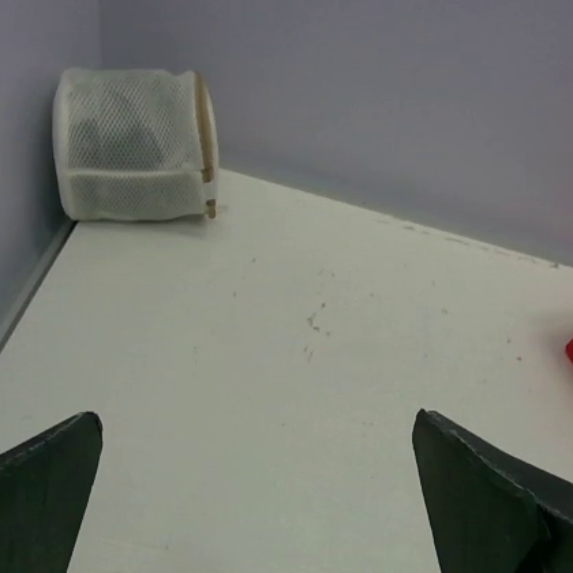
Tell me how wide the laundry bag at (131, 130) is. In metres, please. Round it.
0.17 metres
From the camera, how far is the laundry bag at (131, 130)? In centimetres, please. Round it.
57 centimetres
